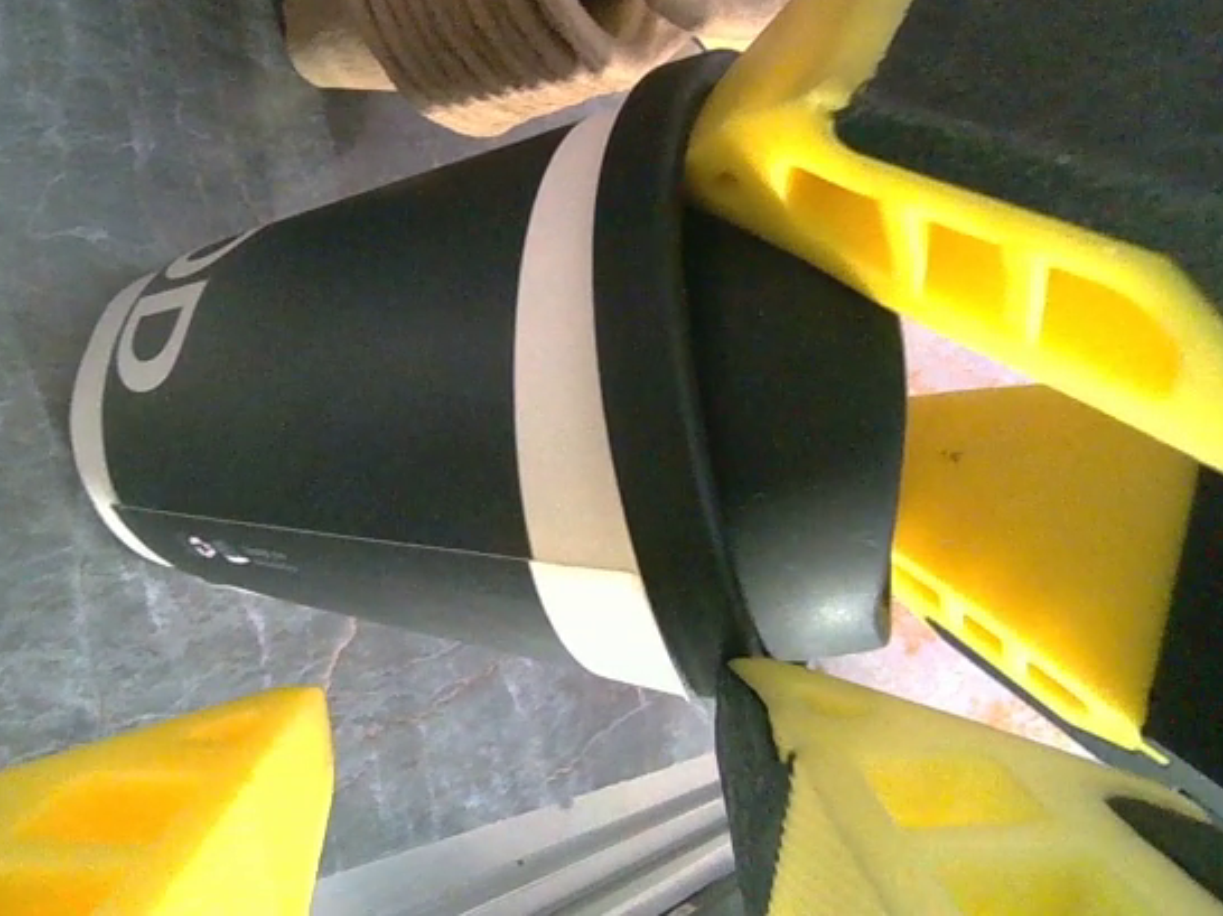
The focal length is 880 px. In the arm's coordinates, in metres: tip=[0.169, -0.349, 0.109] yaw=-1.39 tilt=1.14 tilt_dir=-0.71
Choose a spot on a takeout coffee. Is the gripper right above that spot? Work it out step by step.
Takeout coffee: at (413, 424)
Spot straight below the gripper: (20, 647)
Error right in the picture ≈ -0.004 m
Error up in the picture ≈ 0.030 m
Picture right, in the arm's axes = (cos(yaw), sin(yaw)) = (cos(-1.39), sin(-1.39)) = (0.180, -0.984)
Picture up, in the arm's axes = (-sin(yaw), cos(yaw)) = (0.984, 0.180)
Move = error right × picture right + error up × picture up = -0.004 × (0.180, -0.984) + 0.030 × (0.984, 0.180) = (0.029, 0.009) m
Target = tip + move = (0.169, -0.349) + (0.029, 0.009) = (0.198, -0.340) m
Distance to move = √(0.029² + 0.009²) = 0.030 m
Lined up (within 0.02 m)? 0.030 ≥ 0.02, so no
